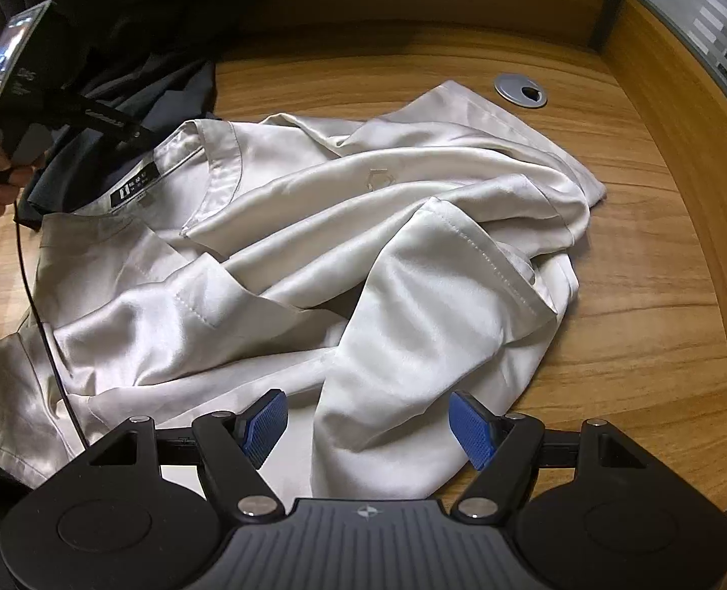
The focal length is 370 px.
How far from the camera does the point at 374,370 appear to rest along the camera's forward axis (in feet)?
0.618

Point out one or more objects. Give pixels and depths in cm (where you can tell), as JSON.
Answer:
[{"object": "thin black cable", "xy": [52, 362]}, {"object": "round metal cable grommet", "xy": [521, 90]}, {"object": "wooden desk", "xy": [644, 278], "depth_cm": 24.5}, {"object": "crumpled cream satin shirt", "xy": [336, 248], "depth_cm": 22.4}, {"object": "wooden side wall", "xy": [705, 132]}]

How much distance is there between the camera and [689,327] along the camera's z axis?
22.9 centimetres

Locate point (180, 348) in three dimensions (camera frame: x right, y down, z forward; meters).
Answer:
(-0.110, 0.032, 0.209)

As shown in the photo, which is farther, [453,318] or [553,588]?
[453,318]

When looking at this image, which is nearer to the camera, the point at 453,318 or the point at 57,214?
the point at 453,318

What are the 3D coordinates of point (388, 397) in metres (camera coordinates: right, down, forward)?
(0.012, 0.050, 0.181)

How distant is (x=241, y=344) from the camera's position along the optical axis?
21.8 centimetres

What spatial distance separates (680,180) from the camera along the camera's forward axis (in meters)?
0.288

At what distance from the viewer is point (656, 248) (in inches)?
10.09

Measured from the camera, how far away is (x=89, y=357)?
227mm

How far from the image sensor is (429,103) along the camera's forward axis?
0.312m

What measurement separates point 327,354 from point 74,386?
0.197m

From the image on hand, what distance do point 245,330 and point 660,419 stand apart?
0.292m

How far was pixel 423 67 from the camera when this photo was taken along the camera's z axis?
1.120ft

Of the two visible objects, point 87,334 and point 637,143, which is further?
point 637,143

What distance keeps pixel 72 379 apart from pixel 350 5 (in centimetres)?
48.6

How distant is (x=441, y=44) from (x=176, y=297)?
0.383 metres
